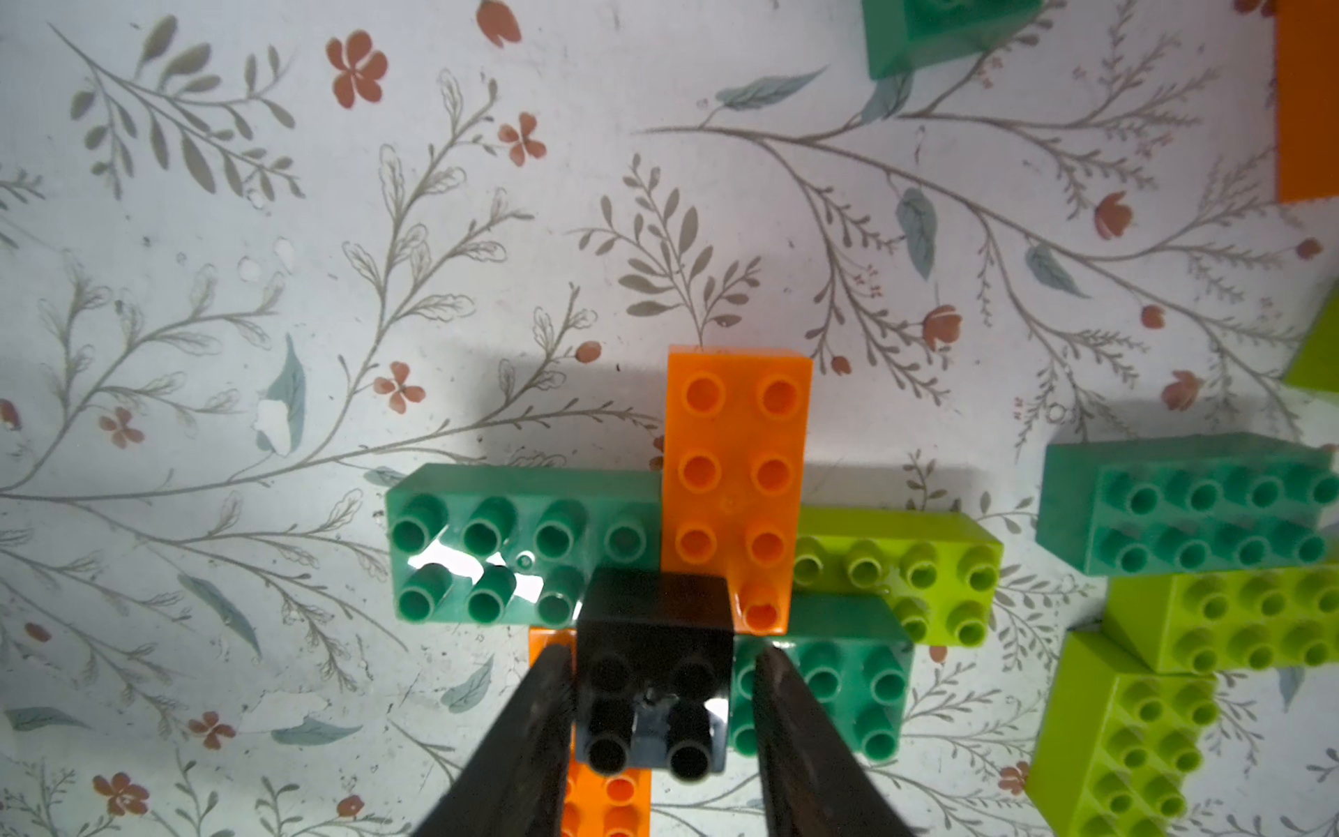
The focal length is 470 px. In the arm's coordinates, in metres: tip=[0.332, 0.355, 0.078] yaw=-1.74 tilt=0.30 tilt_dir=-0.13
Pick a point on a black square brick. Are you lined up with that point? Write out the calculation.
Black square brick: pixel (656, 696)
Spot straight below the gripper: (666, 677)
Offset right in the image ≈ -0.002 m
Offset up in the image ≈ 0.000 m
Image right, in the arm's axes = (cos(yaw), sin(yaw)) = (cos(-1.74), sin(-1.74)) = (-0.168, -0.986)
Image up, in the arm's axes = (-sin(yaw), cos(yaw)) = (0.986, -0.168)
Move = offset right * image right + offset up * image up = -0.002 * (-0.168, -0.986) + 0.000 * (0.986, -0.168) = (0.000, 0.002) m
New position = tip + move = (0.332, 0.355) + (0.000, 0.002) = (0.332, 0.357) m
Length of the move = sqrt(0.000^2 + 0.002^2) = 0.002 m
Lined up (within 0.02 m)? 0.002 < 0.02, so yes
